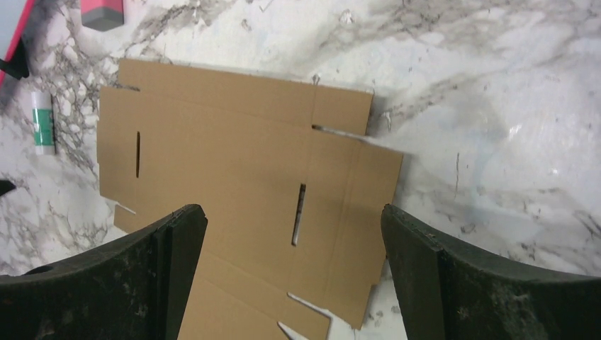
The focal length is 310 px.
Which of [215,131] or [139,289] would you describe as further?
[215,131]

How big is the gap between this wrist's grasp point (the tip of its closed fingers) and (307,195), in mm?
78

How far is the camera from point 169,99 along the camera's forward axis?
293 mm

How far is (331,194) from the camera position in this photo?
0.706 ft

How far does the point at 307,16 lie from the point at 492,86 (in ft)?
0.42

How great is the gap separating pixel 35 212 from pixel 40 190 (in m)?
0.04

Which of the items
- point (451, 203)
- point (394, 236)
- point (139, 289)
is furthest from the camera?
point (451, 203)

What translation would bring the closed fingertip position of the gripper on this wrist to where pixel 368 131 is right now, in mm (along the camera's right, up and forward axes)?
(49, 46, 54)

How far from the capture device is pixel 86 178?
0.38 metres

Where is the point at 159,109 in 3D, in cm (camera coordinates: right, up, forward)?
(-14.0, 6.1, 30.1)

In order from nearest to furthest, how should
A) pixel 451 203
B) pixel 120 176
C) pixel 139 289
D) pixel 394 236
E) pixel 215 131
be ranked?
pixel 139 289 → pixel 394 236 → pixel 451 203 → pixel 215 131 → pixel 120 176

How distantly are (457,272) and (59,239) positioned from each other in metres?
0.52

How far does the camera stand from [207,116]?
0.888 feet

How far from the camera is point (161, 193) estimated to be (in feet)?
1.02

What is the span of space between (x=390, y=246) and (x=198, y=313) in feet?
0.79

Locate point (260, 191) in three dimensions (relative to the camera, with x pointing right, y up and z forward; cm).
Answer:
(-3.4, -1.6, 24.8)

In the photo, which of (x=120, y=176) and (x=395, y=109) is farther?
(x=120, y=176)

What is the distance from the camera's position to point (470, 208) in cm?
17.8

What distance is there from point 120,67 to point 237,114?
170 mm

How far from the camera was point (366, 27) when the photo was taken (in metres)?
0.20

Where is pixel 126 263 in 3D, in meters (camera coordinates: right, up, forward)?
(-0.049, -0.026, 0.085)

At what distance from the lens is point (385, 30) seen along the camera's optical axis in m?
0.19

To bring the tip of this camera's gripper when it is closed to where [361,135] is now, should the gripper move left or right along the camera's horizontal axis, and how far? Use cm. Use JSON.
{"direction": "right", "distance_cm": 4.3}

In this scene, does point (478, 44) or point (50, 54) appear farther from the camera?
point (50, 54)

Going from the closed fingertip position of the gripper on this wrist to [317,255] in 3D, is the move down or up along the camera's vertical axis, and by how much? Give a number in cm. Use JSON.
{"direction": "down", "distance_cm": 4.3}

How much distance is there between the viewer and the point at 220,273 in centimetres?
27.8

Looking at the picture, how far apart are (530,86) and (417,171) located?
73 millimetres
